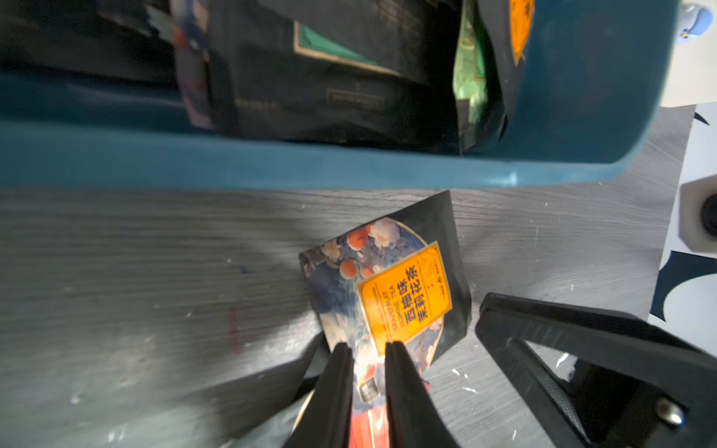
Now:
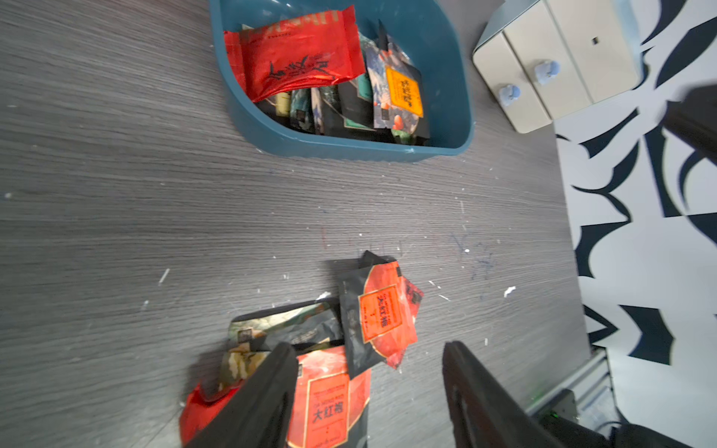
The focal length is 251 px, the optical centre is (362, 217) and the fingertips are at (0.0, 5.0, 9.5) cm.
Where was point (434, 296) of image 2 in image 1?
[456, 391]
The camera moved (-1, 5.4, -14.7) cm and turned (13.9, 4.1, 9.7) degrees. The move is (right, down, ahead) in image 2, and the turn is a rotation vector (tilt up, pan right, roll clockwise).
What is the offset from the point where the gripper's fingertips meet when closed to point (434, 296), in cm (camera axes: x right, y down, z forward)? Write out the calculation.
In image 1: (456, 391)
Lens distortion: small
Without the rotation = (456, 391) rotated by (-13.9, -4.1, -9.7) degrees = (493, 470)
Parallax in y = 470 - 296 = 174 px
Pixels from centre = 470 - 217 = 253 px
Depth = (focal length · move down - pixels from centre · move ahead) / parallax = (251 · 5.4 - 253 · (-14.7)) / 174 = (1355.4 - (-3719.1)) / 174 = 5074.5 / 174 = 29.2 cm
Right of the camera ≈ 8.4 cm
Down from the camera ≈ 8.6 cm
From the fingertips = (right, down, depth) - fingertips = (8.4, 8.6, 29.2) - (0.0, 5.0, 9.5) = (8.4, 3.6, 19.7) cm
Is that point where the fingertips would close? no
